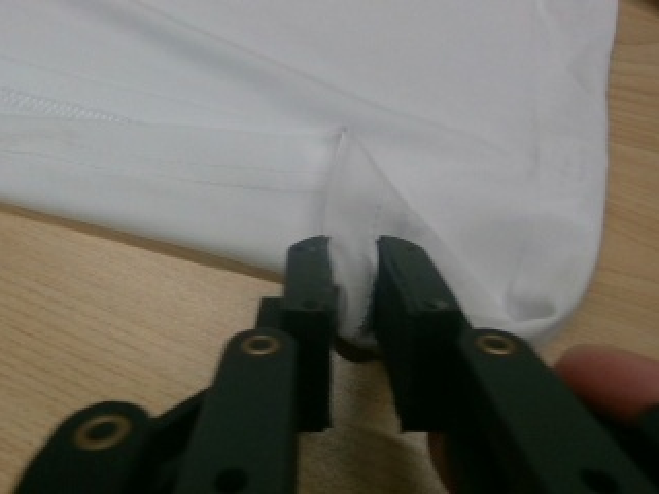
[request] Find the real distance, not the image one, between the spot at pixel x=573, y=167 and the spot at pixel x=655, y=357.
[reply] 61 mm.
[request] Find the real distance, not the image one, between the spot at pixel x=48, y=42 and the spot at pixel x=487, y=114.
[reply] 160 mm.
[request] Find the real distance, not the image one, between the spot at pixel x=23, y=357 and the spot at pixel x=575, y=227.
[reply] 148 mm.
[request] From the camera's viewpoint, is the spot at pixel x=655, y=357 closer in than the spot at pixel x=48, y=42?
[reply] Yes.
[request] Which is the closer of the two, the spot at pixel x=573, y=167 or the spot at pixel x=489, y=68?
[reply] The spot at pixel x=573, y=167.
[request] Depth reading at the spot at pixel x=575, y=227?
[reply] 131 mm.
